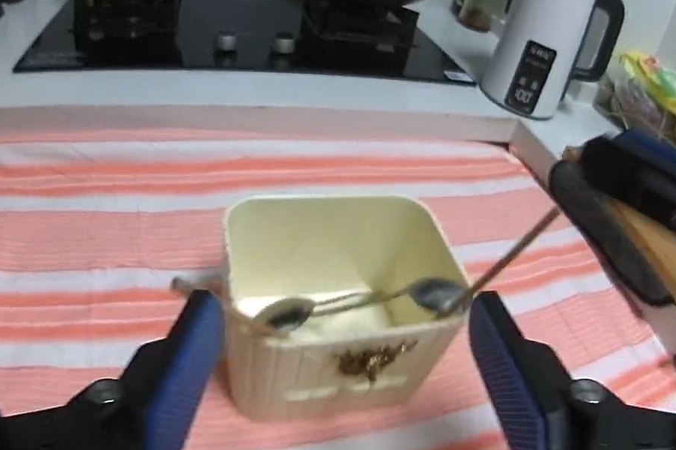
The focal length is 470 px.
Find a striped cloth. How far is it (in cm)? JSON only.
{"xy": [46, 224], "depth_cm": 41.4}
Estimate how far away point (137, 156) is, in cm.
51.2
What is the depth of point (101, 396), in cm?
6.8
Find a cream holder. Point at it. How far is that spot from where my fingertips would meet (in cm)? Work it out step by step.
Where the fingertips would meet: at (341, 300), depth: about 13.1 cm
Cream holder: at (340, 276), depth: about 41.0 cm
Forward = object depth - fingertip depth = 41.0 - 13.1 = 27.9 cm
Right of the fingertips: about -0.2 cm
Down from the fingertips: about 5.3 cm
Straight-line distance = sqrt(forward^2 + right^2 + down^2) = sqrt(27.9^2 + (-0.2)^2 + 5.3^2) = 28.4 cm
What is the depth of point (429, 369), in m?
0.323
